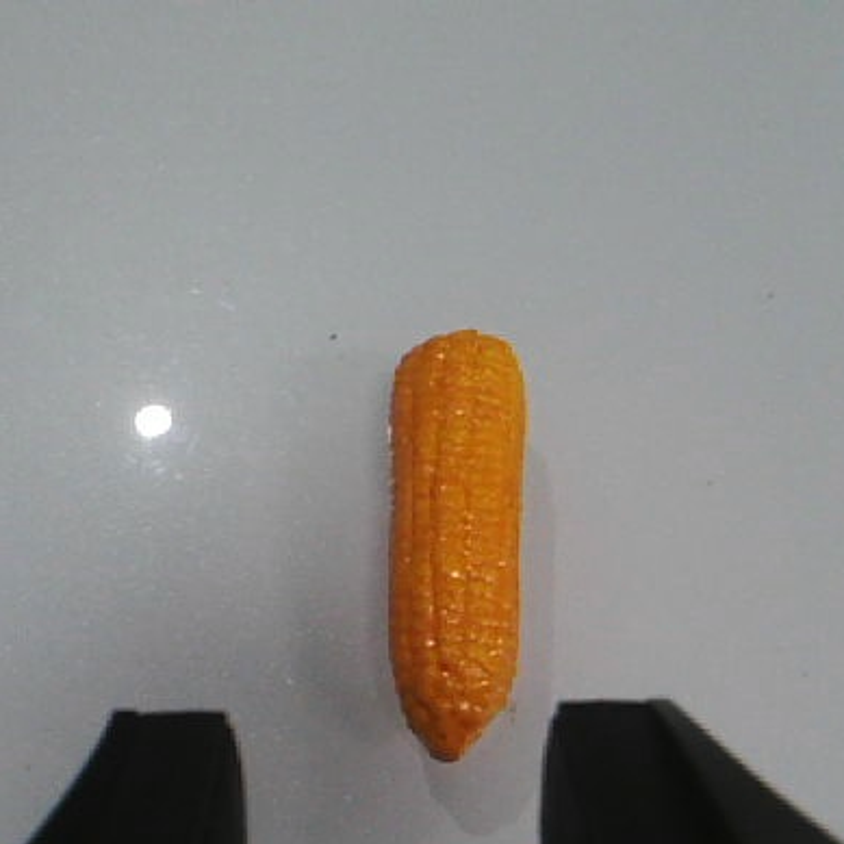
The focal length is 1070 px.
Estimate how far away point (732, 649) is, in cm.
33.6
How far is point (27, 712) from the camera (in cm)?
33.1
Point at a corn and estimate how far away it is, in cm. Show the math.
Pixel: (456, 389)
Opposite edges: (391, 544), (517, 546)
Span in the image = √((517 − 391)² + (546 − 544)²) = 126 px
Real span ≈ 3.7 cm
Depth = focal length × real span ÷ span in the image = 1070 × 3.7 ÷ 126 = 31.4 cm
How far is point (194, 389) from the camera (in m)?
0.381
